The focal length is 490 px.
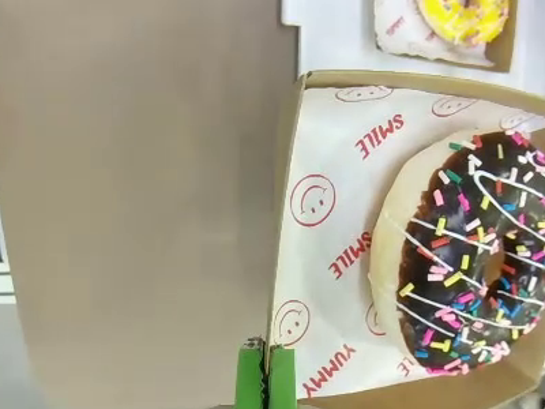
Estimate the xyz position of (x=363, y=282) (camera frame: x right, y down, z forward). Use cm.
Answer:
(3.1, 2.6, 16.6)

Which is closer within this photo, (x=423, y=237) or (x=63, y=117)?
(x=423, y=237)

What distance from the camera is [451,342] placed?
0.518ft

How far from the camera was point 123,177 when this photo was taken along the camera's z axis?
1.378ft

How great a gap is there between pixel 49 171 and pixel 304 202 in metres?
0.33

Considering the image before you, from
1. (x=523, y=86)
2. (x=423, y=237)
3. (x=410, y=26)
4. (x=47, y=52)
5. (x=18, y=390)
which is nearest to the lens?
(x=423, y=237)

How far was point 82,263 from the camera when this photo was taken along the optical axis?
43.6cm

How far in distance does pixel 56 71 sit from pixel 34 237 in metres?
0.15

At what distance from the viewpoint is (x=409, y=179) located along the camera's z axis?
152mm

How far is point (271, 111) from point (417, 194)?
0.963ft

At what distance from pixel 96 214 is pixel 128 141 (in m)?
0.07

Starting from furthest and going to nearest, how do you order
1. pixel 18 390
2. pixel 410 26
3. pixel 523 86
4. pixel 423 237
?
1. pixel 18 390
2. pixel 523 86
3. pixel 410 26
4. pixel 423 237

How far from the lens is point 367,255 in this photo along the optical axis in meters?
0.16

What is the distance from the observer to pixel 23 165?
0.40 metres

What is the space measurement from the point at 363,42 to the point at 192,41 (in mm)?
146

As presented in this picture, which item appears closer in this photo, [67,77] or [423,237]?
[423,237]

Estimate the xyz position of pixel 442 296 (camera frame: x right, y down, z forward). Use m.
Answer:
(0.055, 0.029, 0.152)

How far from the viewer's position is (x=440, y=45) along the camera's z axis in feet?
1.36

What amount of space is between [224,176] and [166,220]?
0.214 ft

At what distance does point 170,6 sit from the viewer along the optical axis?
383 mm

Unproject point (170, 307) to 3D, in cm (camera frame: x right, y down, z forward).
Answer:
(-9.8, 9.9, 46.6)

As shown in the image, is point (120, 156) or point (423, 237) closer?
point (423, 237)

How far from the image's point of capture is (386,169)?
0.513 feet
